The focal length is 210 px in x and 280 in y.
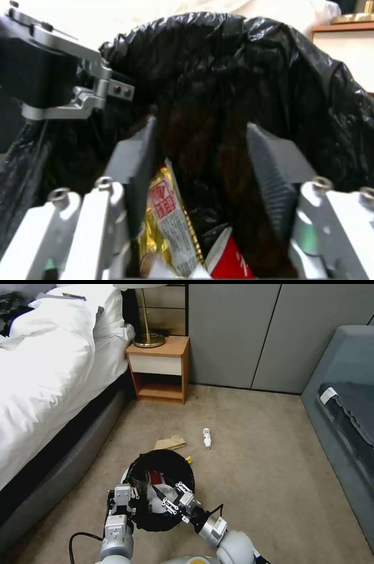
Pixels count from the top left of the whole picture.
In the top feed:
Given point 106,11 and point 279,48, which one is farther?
point 106,11

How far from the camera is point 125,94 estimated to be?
170 millimetres

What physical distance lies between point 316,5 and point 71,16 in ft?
2.623

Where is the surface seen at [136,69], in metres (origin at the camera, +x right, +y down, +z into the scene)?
(-0.039, -0.042, 0.168)

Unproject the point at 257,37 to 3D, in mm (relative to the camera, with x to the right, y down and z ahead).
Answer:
(54, -58, 162)

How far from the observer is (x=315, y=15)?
775 mm

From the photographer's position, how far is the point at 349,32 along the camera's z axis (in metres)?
0.677

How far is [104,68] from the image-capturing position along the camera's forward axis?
153 mm

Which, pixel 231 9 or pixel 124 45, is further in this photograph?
pixel 231 9

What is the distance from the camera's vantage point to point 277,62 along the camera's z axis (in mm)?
162

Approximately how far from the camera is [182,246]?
0.683 ft

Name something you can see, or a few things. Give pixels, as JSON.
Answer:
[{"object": "gold-and-red wrapper", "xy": [165, 222]}]

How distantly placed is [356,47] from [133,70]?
782mm

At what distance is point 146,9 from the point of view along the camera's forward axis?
49.2cm

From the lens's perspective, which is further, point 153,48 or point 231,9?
point 231,9

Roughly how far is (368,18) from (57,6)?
2.711 ft

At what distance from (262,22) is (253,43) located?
0.012m

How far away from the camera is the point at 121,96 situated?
0.168 meters
